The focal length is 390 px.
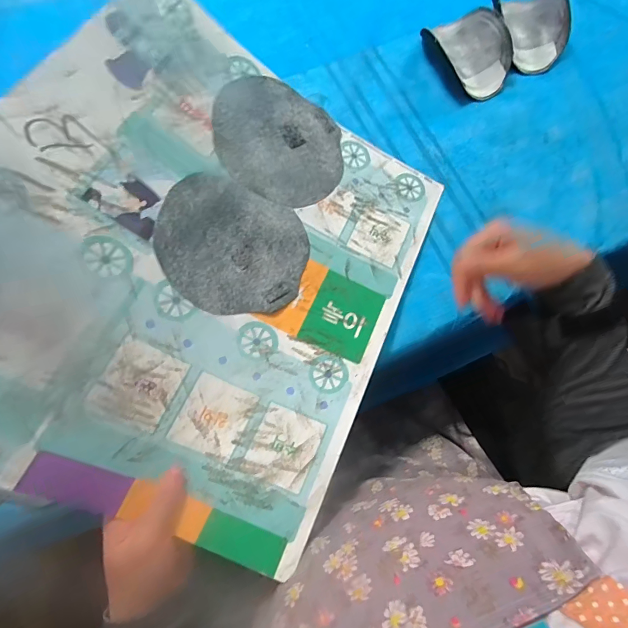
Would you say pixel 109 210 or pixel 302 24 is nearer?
pixel 109 210

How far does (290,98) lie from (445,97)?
0.741ft

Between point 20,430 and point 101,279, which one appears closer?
point 20,430

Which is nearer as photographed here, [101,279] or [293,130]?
[101,279]

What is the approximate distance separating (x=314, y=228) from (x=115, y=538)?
340 mm

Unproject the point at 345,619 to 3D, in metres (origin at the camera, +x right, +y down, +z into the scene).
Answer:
(0.022, 0.198, 0.250)

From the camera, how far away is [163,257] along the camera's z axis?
39.0 centimetres

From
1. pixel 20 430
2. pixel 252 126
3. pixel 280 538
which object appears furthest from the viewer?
pixel 252 126

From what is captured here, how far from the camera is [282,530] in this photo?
1.144 ft

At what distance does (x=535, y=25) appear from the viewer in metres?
0.55

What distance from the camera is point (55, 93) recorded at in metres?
0.36

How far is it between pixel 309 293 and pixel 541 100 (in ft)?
1.46

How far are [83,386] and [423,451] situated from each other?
40.1 centimetres

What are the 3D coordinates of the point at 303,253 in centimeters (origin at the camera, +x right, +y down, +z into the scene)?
(-0.9, -6.5, 43.9)

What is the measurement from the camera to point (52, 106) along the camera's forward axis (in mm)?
362

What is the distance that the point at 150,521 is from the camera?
0.34 metres

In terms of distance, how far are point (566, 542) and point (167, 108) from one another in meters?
0.49

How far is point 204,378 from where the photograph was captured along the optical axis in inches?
15.30

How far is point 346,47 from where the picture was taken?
582 millimetres

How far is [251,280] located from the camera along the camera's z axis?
0.42 m

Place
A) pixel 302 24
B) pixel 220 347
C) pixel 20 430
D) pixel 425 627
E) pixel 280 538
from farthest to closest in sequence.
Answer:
pixel 302 24, pixel 220 347, pixel 280 538, pixel 20 430, pixel 425 627

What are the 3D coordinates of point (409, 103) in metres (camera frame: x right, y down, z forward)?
(0.136, -0.291, 0.542)

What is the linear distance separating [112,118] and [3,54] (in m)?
0.43
